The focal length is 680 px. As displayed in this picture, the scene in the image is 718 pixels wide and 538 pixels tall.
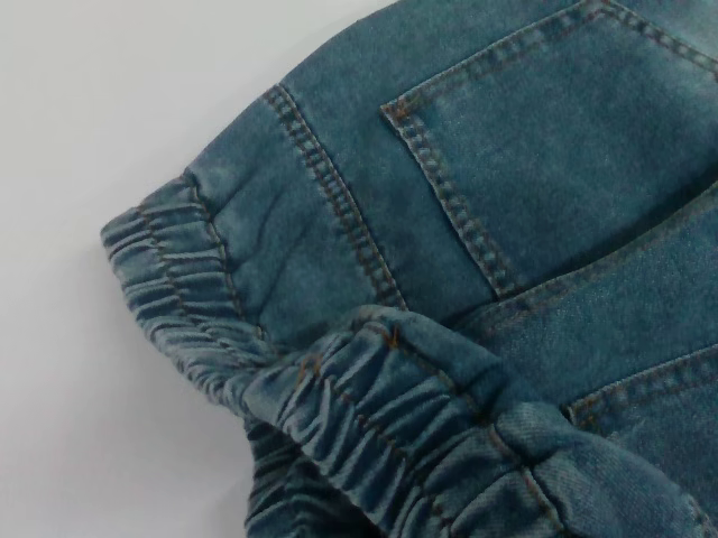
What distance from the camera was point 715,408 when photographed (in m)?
0.23

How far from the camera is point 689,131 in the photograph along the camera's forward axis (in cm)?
27.0

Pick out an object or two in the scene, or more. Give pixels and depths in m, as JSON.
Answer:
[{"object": "ruffled waist", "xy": [224, 325], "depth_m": 0.265}]

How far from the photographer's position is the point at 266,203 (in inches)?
10.94

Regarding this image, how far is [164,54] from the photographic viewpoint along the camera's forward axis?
1.062ft

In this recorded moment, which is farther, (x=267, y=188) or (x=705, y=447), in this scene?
(x=267, y=188)

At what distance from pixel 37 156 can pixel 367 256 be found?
16.0cm

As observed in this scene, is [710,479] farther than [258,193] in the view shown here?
No

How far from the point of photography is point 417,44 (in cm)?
29.2

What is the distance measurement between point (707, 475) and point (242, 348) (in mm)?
167

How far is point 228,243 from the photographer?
27.4cm

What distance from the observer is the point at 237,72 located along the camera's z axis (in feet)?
1.04

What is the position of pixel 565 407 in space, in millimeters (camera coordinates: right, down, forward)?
(75, 47, 239)

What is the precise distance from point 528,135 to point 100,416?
206mm

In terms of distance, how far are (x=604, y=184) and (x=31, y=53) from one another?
270mm

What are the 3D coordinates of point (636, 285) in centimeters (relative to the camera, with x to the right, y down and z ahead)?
(10.5, 0.5, 25.3)

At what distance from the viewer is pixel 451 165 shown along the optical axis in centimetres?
28.0
